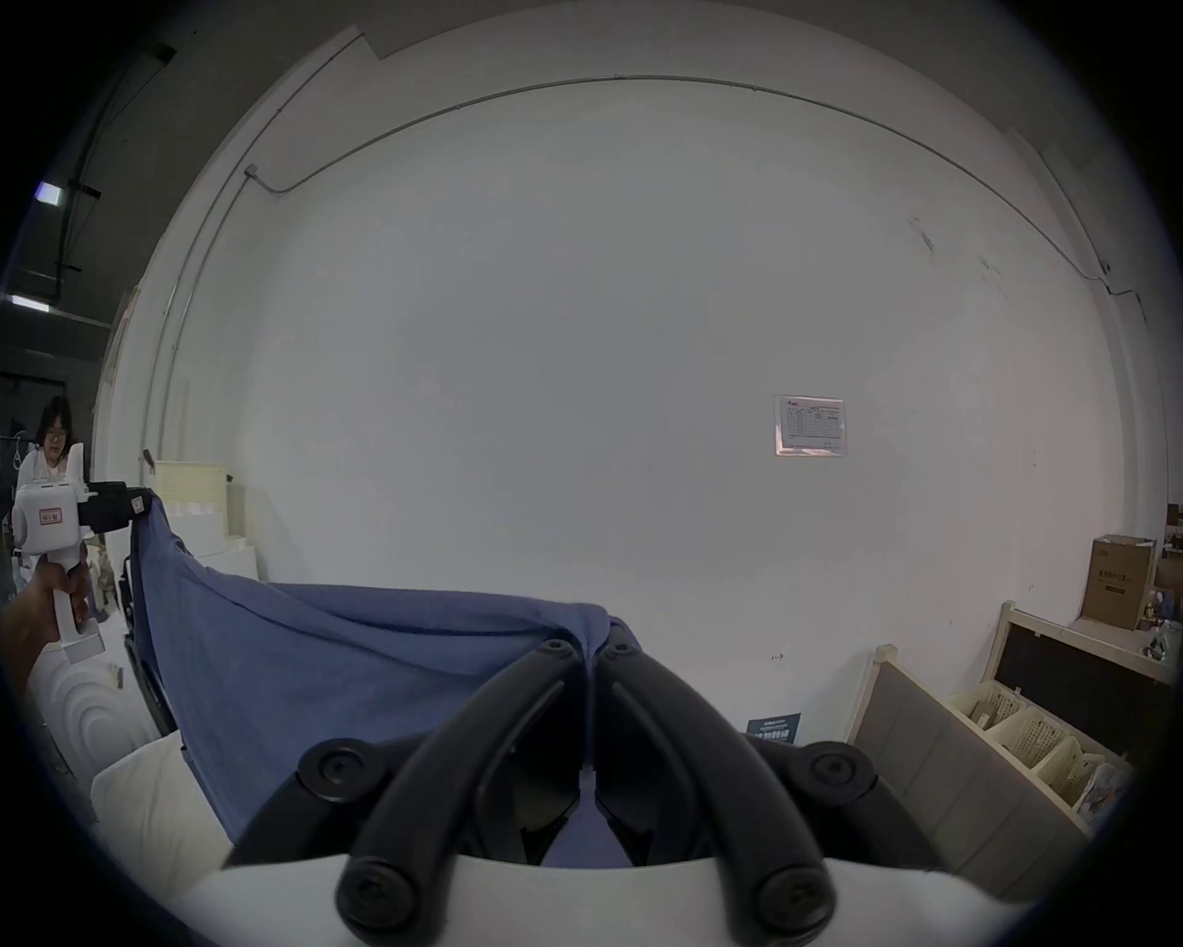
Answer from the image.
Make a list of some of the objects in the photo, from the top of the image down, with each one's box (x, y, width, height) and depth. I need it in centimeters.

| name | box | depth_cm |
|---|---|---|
| framed paper notice | [775, 396, 72, 60] | 82.4 |
| blue sign | [746, 713, 54, 31] | 78.6 |

